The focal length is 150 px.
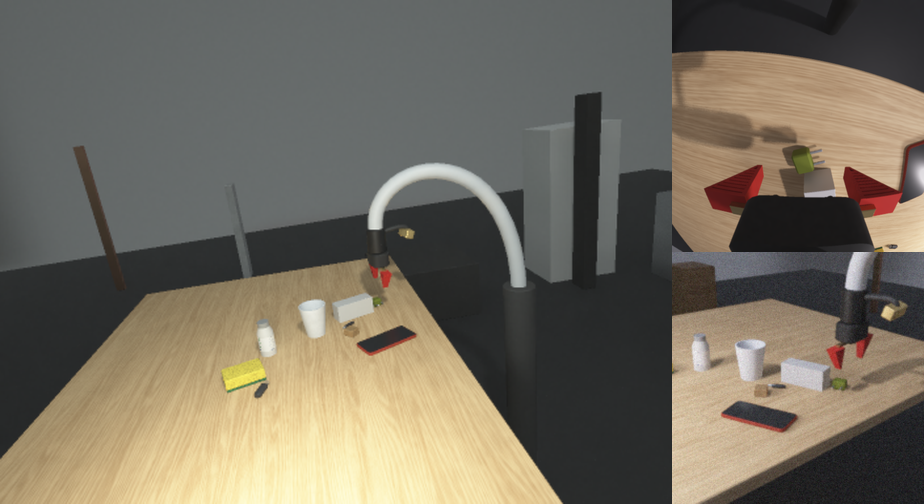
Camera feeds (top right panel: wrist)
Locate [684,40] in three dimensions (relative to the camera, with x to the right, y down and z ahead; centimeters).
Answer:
(-82.1, -60.8, 75.4)

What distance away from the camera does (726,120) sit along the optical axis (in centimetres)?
21.1

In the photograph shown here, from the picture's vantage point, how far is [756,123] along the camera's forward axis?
20.9 centimetres

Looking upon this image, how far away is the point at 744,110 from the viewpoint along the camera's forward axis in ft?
0.67

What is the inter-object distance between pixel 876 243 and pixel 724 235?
45.9cm

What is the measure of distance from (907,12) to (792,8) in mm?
759

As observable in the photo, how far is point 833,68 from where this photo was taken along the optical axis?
17.9 cm

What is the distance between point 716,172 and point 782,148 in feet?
0.47

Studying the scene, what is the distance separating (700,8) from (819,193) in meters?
1.26

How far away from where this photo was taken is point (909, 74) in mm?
752

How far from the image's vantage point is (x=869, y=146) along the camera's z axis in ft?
0.69

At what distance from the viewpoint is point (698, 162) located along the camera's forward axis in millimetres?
243

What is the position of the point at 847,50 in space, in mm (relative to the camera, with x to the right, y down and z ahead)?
(276, -425, 748)

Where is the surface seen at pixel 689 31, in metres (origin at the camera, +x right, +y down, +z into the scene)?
(-0.783, -0.667, 0.731)

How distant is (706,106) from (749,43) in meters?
0.73

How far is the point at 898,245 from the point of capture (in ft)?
1.09

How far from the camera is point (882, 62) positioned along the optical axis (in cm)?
75.0
